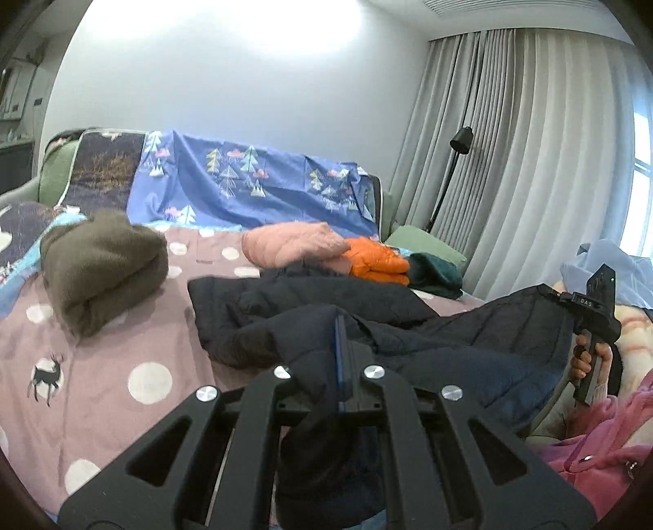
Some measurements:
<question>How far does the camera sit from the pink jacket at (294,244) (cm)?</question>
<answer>Around 60.4 cm.</answer>
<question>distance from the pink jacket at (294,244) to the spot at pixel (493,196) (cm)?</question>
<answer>Around 124.3 cm.</answer>
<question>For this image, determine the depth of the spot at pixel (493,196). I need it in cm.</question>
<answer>Around 119.0 cm.</answer>
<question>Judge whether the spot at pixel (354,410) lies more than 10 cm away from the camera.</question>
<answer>No.</answer>
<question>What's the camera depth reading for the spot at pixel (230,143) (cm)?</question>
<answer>Around 116.6 cm.</answer>
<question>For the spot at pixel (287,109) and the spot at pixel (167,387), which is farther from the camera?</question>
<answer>The spot at pixel (287,109).</answer>
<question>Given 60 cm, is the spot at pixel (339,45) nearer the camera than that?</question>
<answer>No.</answer>
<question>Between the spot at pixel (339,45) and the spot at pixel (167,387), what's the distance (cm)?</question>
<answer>Around 196.4 cm.</answer>
